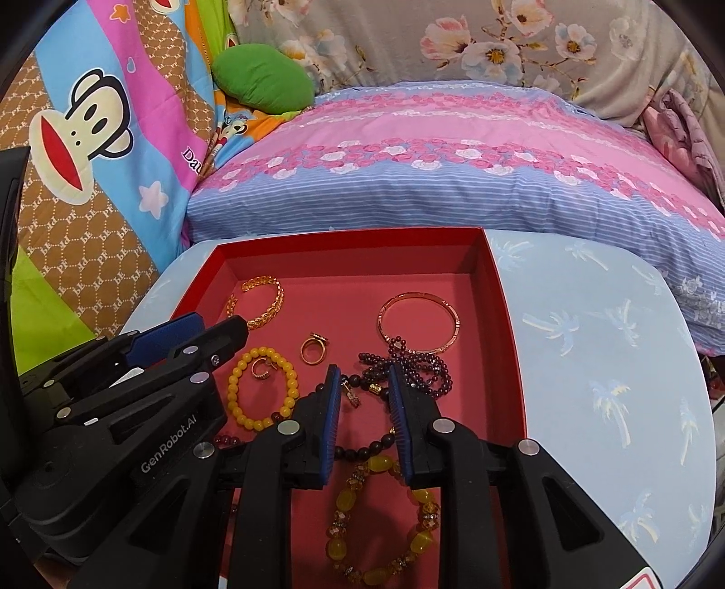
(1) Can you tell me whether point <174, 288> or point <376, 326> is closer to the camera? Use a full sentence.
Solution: Between point <174, 288> and point <376, 326>, the one that comes first in depth is point <376, 326>.
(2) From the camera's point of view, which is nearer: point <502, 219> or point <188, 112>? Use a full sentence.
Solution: Of the two, point <502, 219> and point <188, 112>, the one nearest the camera is point <502, 219>.
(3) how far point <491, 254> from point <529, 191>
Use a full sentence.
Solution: A straight line from point <491, 254> to point <529, 191> would be 17 cm long.
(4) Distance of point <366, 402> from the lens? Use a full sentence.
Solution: The estimated depth of point <366, 402> from the camera is 17 cm.
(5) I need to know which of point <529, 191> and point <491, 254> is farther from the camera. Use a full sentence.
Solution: In this photo, of point <529, 191> and point <491, 254>, the more distant one is point <529, 191>.
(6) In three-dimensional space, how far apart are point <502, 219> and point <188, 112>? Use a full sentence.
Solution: Going straight from point <502, 219> to point <188, 112> covers 60 cm.
